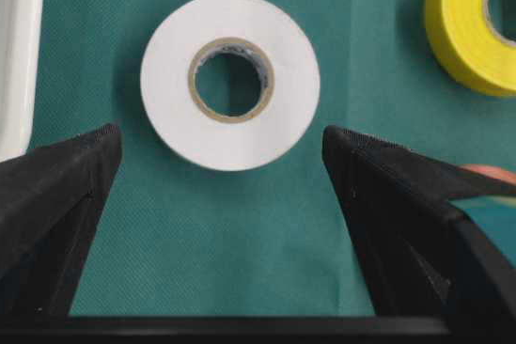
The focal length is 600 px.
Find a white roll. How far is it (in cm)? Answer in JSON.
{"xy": [295, 94], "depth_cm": 25.5}
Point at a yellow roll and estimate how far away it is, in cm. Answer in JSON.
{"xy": [460, 24], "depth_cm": 26.5}
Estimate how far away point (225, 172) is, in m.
0.266
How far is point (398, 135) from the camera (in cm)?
27.6
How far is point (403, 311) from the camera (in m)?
0.120
